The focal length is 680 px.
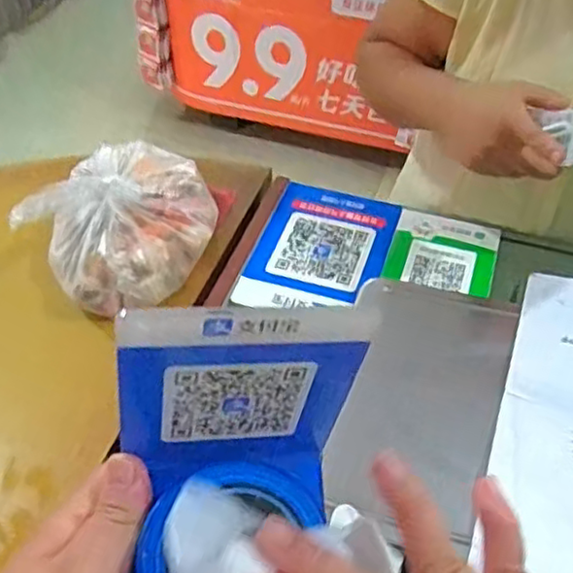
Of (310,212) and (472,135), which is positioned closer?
(472,135)

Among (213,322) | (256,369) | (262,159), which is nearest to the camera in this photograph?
(213,322)

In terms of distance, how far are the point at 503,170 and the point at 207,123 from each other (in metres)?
2.212

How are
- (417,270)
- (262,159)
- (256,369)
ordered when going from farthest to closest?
(262,159), (417,270), (256,369)

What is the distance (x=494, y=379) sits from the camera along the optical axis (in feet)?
1.700

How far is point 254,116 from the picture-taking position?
2313 mm

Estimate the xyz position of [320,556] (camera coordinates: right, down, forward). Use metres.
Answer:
(0.013, 0.105, 0.260)

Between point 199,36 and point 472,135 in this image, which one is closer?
point 472,135

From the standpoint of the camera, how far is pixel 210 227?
78.0cm

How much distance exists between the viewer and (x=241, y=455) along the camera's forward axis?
30.3 centimetres

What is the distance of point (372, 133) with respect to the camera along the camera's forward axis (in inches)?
87.78

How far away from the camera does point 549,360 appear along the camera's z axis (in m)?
0.526

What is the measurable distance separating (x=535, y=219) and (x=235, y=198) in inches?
14.38

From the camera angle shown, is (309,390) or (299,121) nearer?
(309,390)

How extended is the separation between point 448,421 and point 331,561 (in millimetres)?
259

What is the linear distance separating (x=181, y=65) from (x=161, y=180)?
5.405ft

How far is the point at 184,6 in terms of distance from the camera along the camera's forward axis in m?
2.156

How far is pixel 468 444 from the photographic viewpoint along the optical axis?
482 mm

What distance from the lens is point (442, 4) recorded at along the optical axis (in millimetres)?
698

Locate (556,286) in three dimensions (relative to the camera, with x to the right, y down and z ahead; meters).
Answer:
(0.239, 0.000, 0.592)

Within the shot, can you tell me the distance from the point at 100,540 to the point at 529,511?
1.003 feet

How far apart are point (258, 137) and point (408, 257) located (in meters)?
1.728

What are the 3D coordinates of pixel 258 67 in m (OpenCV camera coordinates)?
(-0.089, -0.708, 2.201)
